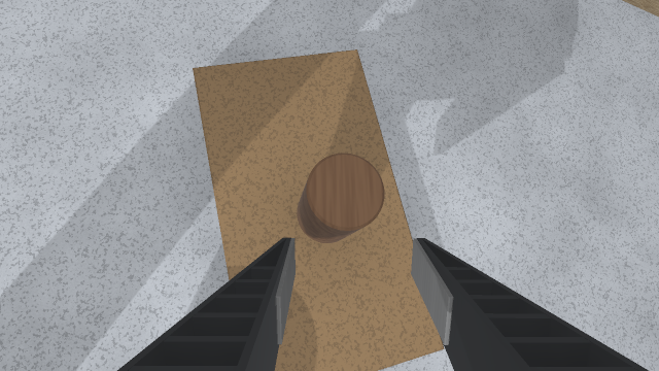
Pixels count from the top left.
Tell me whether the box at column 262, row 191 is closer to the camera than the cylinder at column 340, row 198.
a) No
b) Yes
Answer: a
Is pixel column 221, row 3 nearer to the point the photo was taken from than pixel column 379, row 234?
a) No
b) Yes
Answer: a
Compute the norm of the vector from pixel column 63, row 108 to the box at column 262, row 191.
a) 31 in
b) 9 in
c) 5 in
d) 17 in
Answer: c
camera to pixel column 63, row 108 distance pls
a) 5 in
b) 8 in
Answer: b
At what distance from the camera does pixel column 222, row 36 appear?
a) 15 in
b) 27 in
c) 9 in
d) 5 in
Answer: c
